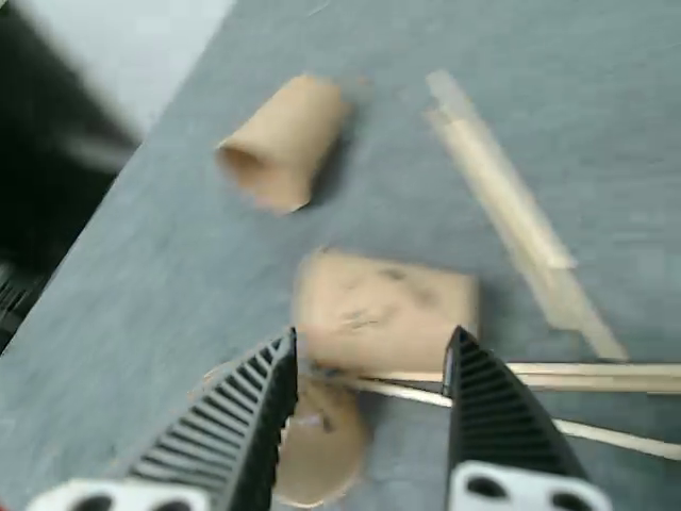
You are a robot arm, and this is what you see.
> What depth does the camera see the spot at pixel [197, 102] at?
44.1 centimetres.
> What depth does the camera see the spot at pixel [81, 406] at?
36.5 centimetres.
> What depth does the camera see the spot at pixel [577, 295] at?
26.3 centimetres.
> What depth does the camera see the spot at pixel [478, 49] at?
35.0 centimetres.
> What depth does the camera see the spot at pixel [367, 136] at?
35.4 centimetres.
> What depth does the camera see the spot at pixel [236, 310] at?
33.8 centimetres.
